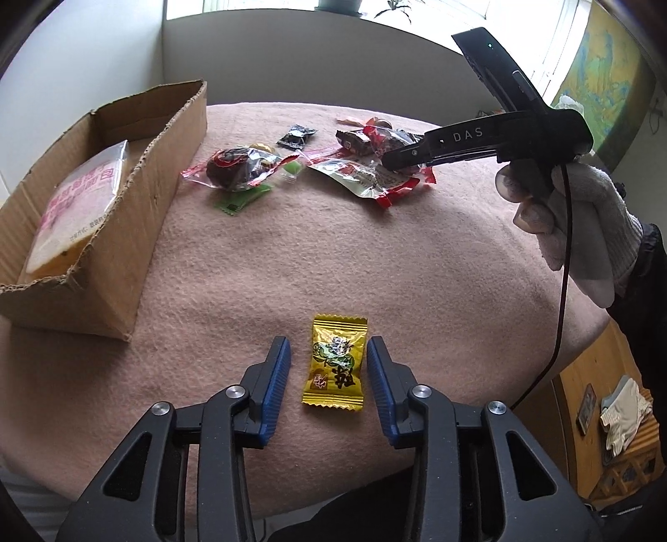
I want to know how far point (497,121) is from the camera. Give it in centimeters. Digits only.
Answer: 11.3
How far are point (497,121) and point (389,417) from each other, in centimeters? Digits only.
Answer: 17.2
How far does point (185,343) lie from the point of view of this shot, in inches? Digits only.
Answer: 4.4
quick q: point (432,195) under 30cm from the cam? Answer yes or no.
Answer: yes
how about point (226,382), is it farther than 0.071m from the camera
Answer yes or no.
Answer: yes
